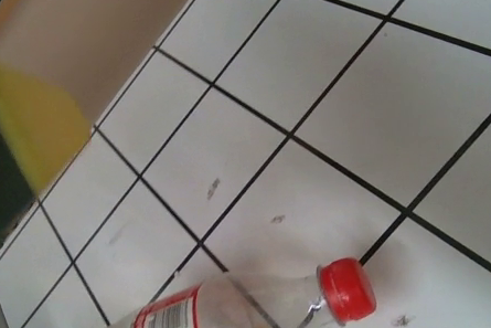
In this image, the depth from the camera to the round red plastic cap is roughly 20 cm.
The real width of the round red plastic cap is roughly 2 cm.
